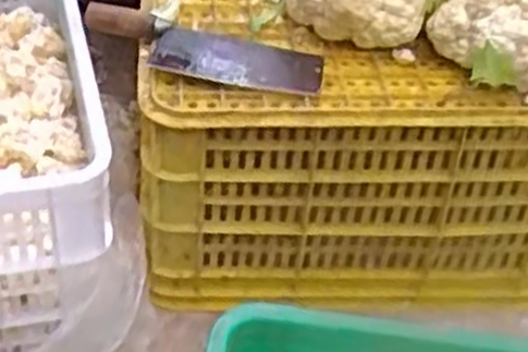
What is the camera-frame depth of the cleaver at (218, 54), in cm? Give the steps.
Edge pixels: (87, 24), (321, 83)
Real size parallel to the image plane ≈ 26.1 cm
Size in the image = √((321 − 87)² + (83 − 24)²) = 241 px
Focal length ≈ 880 px
Distance = focal length × real size ÷ size in the image = 880 × 26.1 ÷ 241 = 95.3 cm
